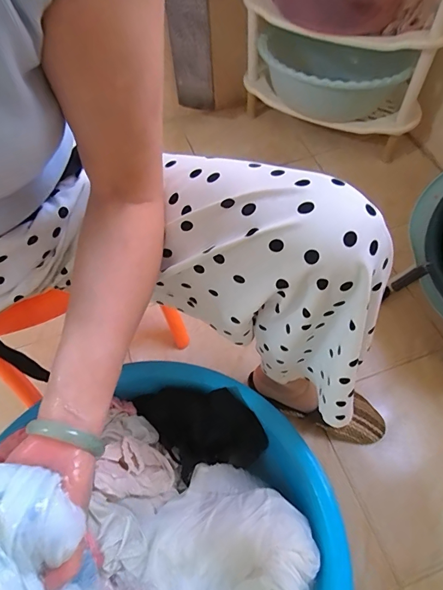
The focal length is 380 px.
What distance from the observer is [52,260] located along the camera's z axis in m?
0.42

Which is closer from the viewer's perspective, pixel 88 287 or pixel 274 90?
pixel 88 287

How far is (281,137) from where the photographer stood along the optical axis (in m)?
1.13

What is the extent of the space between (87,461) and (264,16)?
99.1 centimetres

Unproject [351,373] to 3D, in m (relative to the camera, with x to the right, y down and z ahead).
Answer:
(0.133, 0.080, 0.395)

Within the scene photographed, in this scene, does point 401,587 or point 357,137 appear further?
point 357,137

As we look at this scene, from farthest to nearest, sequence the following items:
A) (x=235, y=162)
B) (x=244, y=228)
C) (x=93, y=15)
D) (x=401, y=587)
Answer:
(x=401, y=587), (x=235, y=162), (x=244, y=228), (x=93, y=15)

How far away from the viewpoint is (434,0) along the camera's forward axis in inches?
29.50

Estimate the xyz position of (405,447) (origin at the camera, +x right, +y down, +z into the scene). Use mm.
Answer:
(318, 265, 665)

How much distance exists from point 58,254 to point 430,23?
0.83 m

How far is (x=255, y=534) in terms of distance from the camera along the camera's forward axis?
1.537 ft

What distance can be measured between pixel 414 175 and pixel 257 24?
53.7 centimetres

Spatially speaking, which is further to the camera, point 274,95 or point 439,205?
point 274,95

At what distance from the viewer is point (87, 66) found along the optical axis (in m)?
0.22

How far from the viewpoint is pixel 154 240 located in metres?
0.36

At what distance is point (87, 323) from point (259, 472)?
399mm

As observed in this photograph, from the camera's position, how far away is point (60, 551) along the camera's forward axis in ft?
0.91

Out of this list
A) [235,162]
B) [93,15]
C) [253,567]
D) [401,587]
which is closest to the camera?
[93,15]

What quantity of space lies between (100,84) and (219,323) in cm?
26.9

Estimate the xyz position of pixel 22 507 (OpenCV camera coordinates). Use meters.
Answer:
(-0.139, 0.149, 0.269)

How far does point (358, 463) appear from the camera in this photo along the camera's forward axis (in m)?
0.65

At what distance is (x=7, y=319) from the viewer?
20.81 inches

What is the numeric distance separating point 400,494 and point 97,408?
1.794ft
